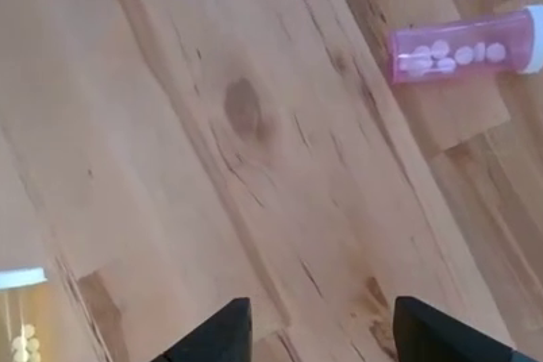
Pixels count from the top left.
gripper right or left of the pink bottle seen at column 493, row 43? left
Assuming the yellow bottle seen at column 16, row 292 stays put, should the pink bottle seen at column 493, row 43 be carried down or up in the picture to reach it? down
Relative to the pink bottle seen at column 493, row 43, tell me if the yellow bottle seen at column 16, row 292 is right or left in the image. left
